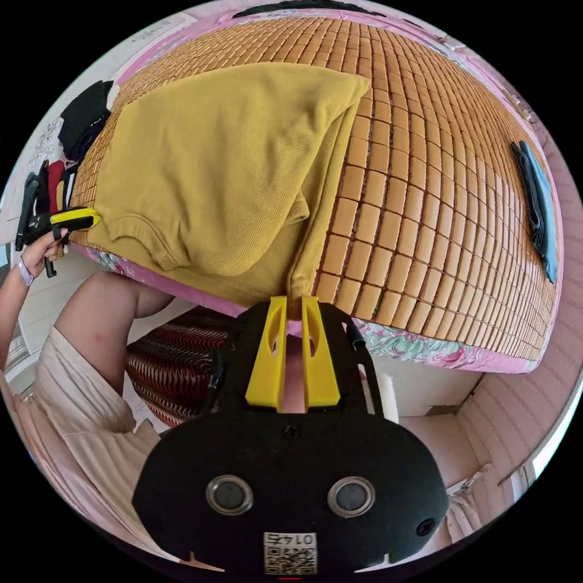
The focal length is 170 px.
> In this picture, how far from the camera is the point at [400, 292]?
16.0 cm
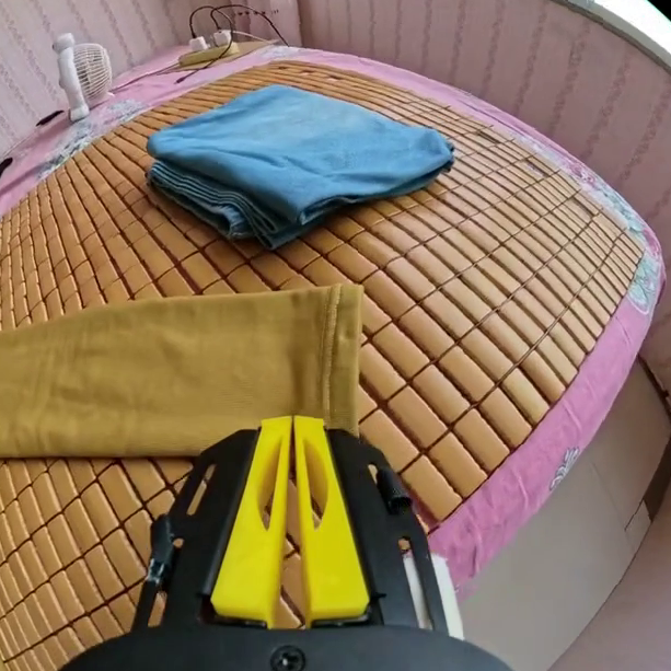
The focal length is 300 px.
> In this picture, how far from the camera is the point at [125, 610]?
11.5 cm
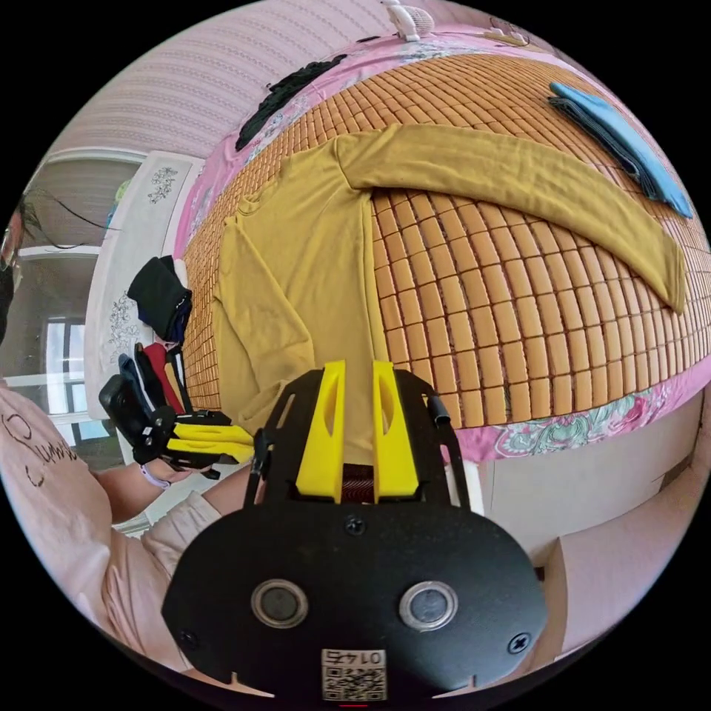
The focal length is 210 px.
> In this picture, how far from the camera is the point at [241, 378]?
39.7 cm
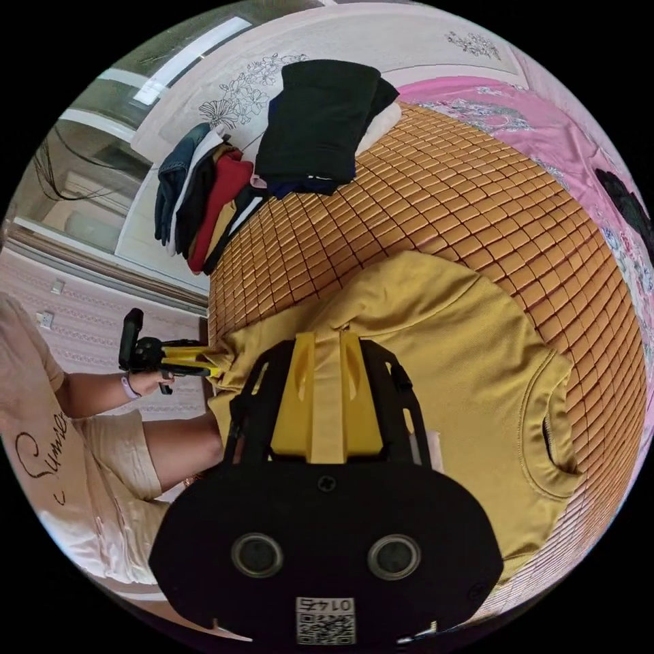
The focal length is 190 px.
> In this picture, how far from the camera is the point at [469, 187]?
15.8 cm
